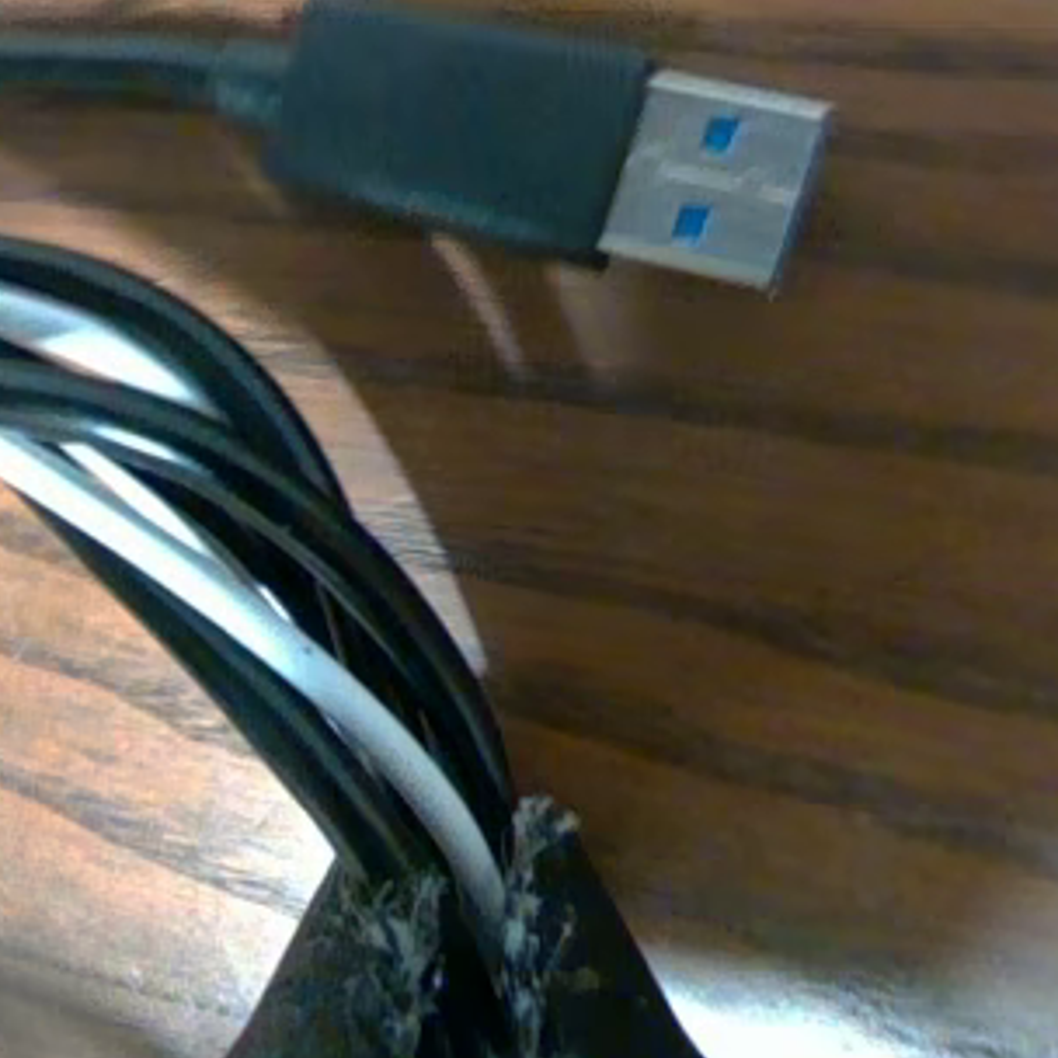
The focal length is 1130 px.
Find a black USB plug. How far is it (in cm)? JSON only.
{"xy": [575, 154], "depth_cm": 8.3}
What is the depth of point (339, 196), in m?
0.094
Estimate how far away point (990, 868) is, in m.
0.086
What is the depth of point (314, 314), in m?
0.097
